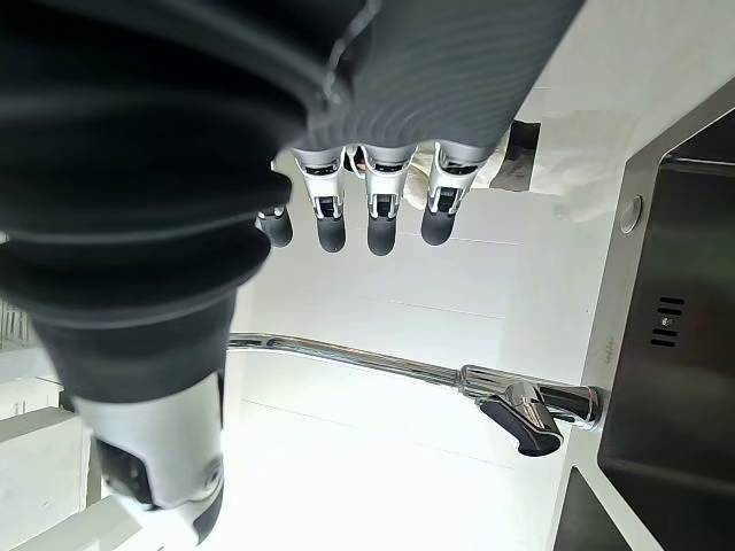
Could you estimate how far pixel [438, 63] is from the camera? Report lengths in inches. Just the number.
Answer: 2.4
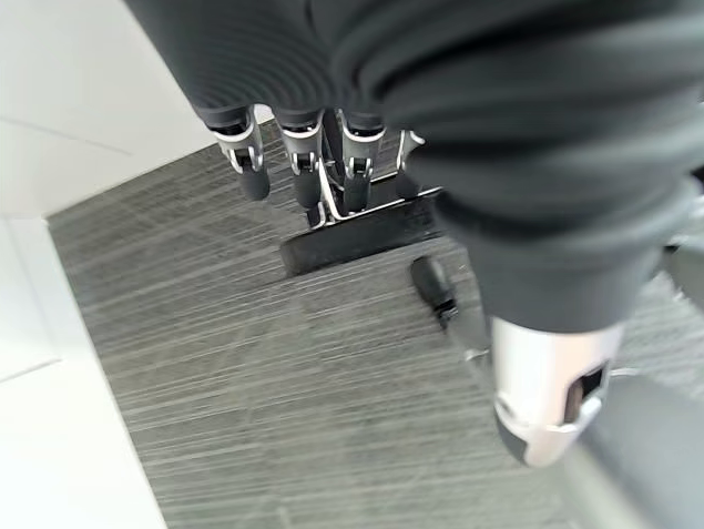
Could you estimate how far pixel [17, 292] is from the camera? Report lengths in inches. Just the number.
Answer: 30.6
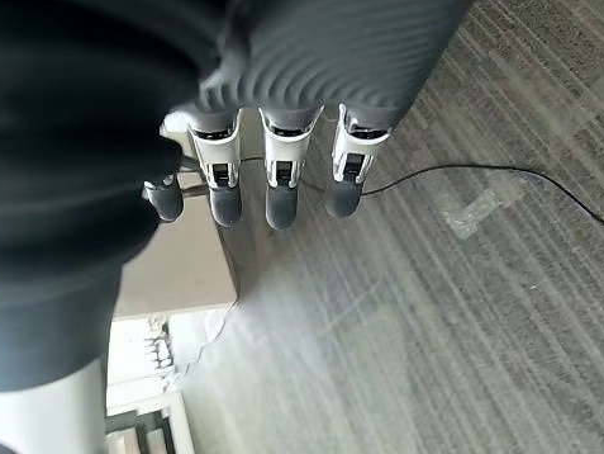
Could you estimate how far pixel [446, 358] is from the camera? Report lengths in inches. Just the number.
Answer: 34.1
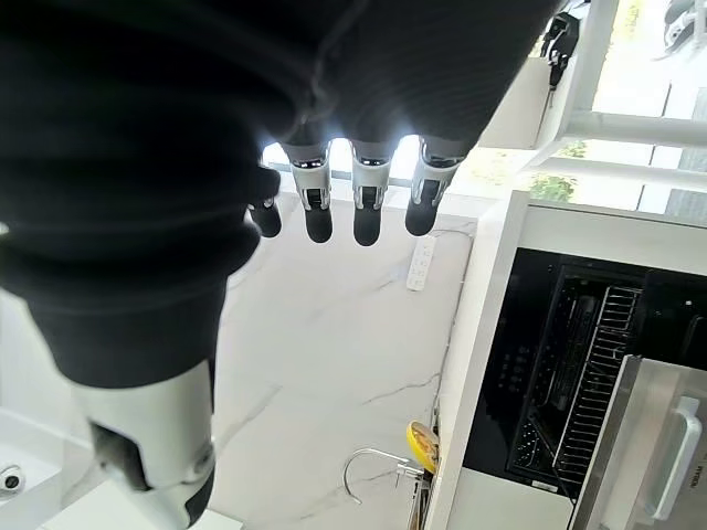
Could you estimate how far pixel [640, 213] is from the camera? Report lengths in inches. Just the number.
Answer: 29.8
